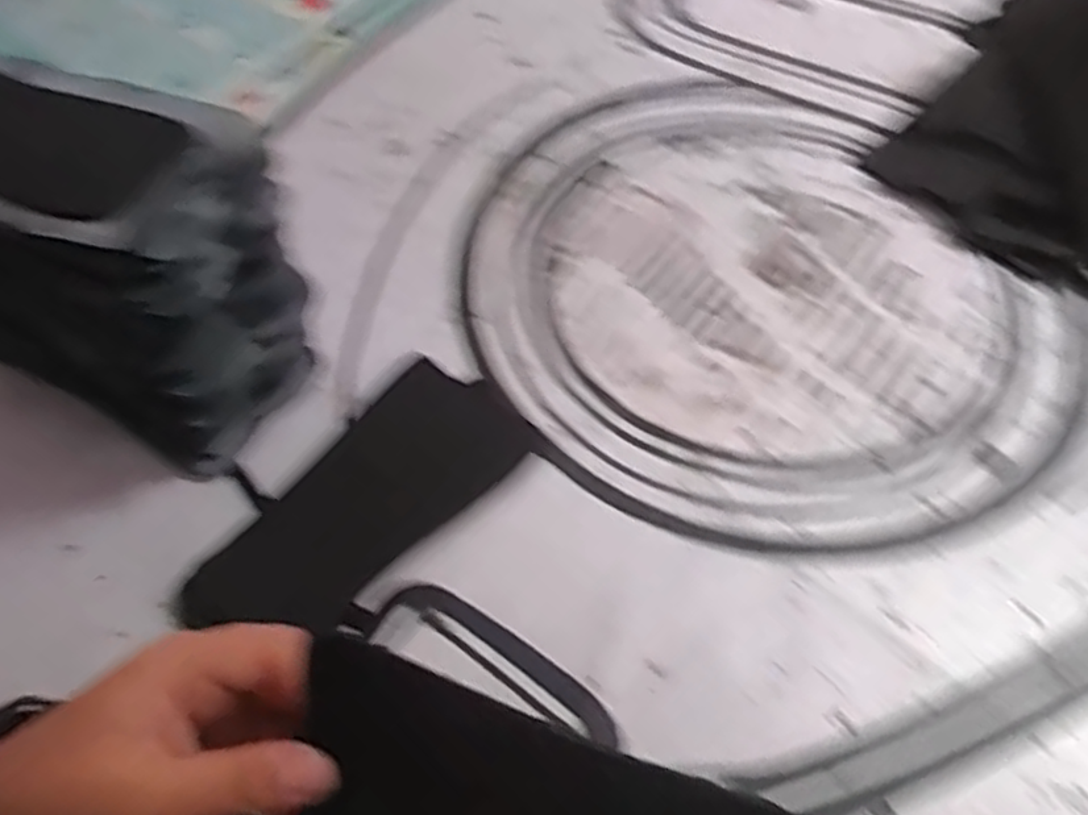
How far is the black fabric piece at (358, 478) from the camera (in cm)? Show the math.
Edge pixels: (233, 622), (486, 383)
Actual size ≈ 18.3 cm
Size in the image = √((486 - 233)² + (622 - 383)²) = 348 px
Focal length ≈ 870 px
Depth = focal length · actual size / size in the image = 870 · 18.3 / 348 = 45.8 cm
